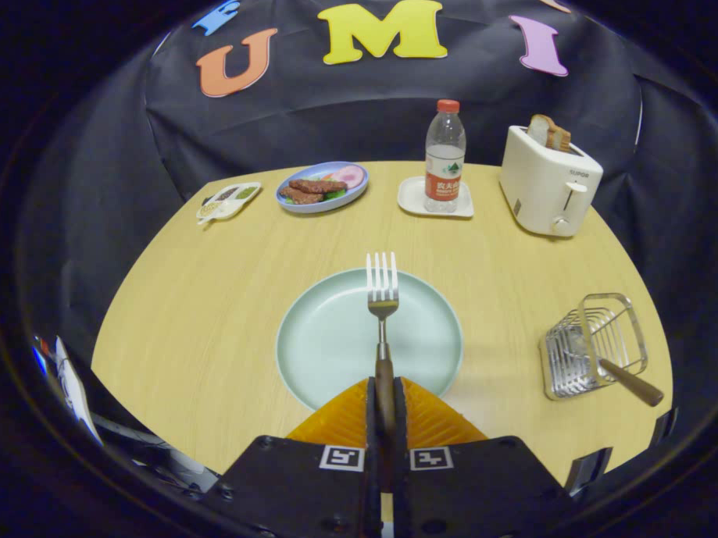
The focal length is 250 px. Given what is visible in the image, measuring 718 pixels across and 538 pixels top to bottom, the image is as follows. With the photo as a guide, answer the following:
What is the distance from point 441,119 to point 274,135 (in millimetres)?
617

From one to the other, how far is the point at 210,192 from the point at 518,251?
2.911ft

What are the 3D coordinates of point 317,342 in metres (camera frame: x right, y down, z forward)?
(-0.051, 0.099, 0.285)

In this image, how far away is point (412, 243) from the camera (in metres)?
0.389

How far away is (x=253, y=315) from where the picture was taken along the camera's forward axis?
0.332m

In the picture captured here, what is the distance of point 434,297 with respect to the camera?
283 mm

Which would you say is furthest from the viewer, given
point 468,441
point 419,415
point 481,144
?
point 481,144

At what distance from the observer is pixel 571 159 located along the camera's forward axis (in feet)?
0.759

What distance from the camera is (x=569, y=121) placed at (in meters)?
0.411

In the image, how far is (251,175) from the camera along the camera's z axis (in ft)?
2.419

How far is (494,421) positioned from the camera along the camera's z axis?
182 millimetres

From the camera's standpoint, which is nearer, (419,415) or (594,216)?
(419,415)

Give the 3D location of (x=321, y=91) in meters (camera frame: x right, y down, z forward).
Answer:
(-0.134, -0.593, 0.549)

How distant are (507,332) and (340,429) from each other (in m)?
0.253

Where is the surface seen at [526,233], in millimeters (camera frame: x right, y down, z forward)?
(290, -75, 367)

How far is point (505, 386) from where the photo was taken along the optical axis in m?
0.208

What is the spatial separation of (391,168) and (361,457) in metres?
0.649

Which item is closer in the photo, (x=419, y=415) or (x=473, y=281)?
(x=419, y=415)

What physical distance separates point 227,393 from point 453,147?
1.634 ft

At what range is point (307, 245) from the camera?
424 millimetres

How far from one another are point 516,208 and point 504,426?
393mm

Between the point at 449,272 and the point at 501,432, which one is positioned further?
the point at 449,272

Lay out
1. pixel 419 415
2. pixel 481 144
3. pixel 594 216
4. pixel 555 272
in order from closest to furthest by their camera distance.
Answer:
1. pixel 419 415
2. pixel 555 272
3. pixel 594 216
4. pixel 481 144
